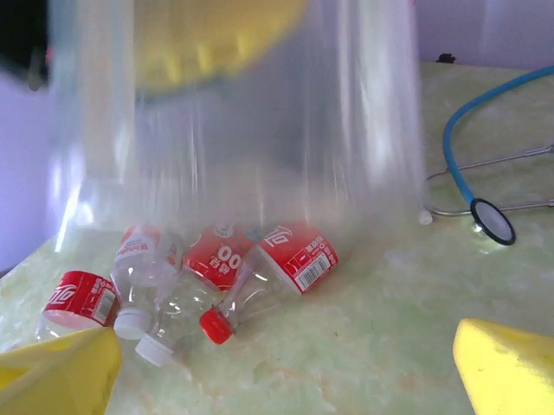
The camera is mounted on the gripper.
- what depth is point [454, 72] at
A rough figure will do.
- Approx. 46 cm.
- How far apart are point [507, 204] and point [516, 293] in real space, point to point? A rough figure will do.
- Approx. 9 cm.
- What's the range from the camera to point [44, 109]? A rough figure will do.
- Approx. 54 cm.
